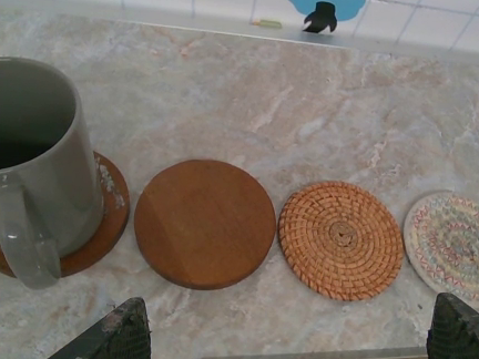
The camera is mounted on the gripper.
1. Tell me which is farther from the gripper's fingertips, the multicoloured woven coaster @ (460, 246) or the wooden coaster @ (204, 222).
The multicoloured woven coaster.
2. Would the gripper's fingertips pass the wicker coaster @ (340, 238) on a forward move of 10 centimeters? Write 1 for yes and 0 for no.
0
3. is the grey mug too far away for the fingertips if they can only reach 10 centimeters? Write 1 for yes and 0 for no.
1
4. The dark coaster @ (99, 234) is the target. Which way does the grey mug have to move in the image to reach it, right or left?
Right.
